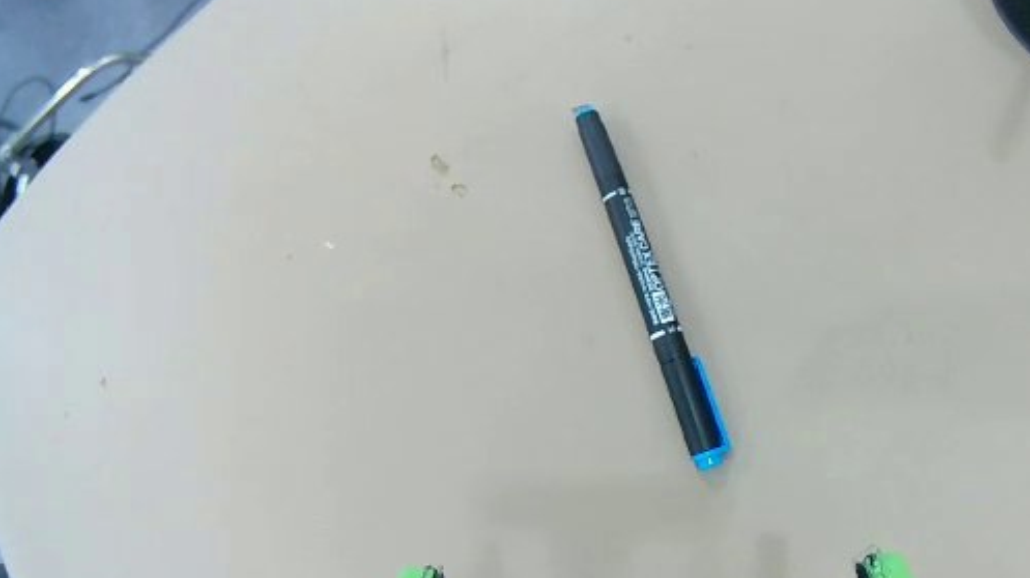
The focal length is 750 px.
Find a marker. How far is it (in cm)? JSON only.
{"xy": [649, 289], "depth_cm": 24.4}
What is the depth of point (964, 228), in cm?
24.1
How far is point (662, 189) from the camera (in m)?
0.26
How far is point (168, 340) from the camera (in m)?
0.28
